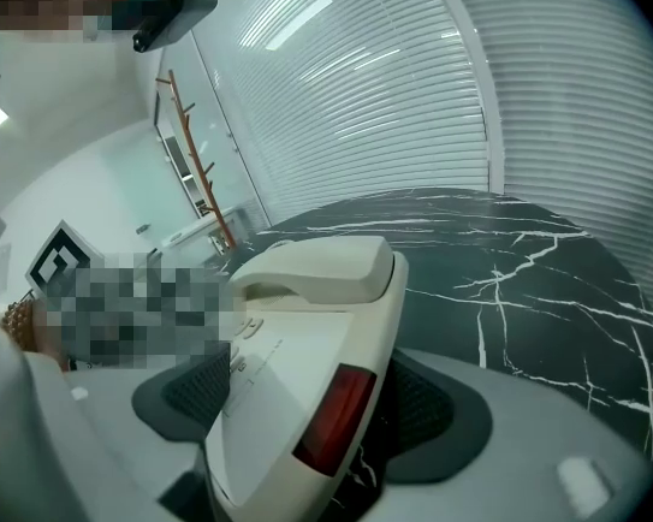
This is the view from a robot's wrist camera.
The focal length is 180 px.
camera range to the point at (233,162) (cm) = 96.4
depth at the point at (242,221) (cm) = 132.4
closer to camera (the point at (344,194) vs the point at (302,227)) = point at (302,227)
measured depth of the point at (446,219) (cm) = 29.5
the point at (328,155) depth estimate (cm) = 63.0
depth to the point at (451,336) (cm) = 13.4
